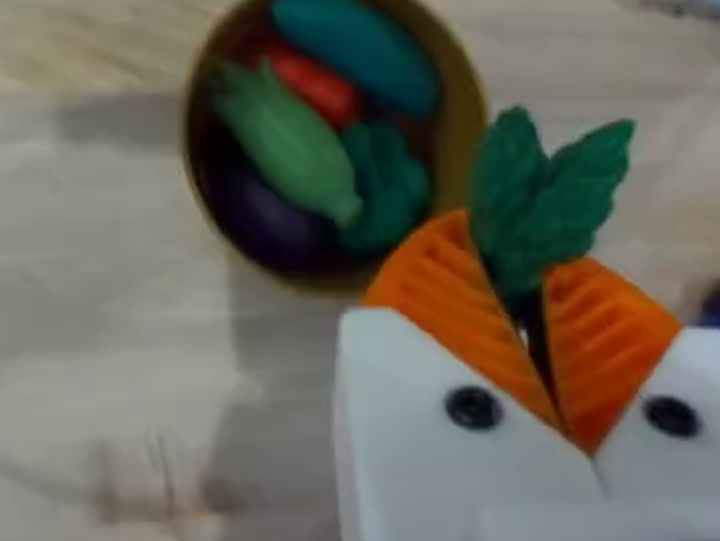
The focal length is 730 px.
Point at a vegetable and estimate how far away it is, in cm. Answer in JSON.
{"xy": [334, 28], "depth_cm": 33.8}
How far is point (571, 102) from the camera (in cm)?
45.2
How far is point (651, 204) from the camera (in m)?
0.454
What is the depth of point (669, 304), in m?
0.449
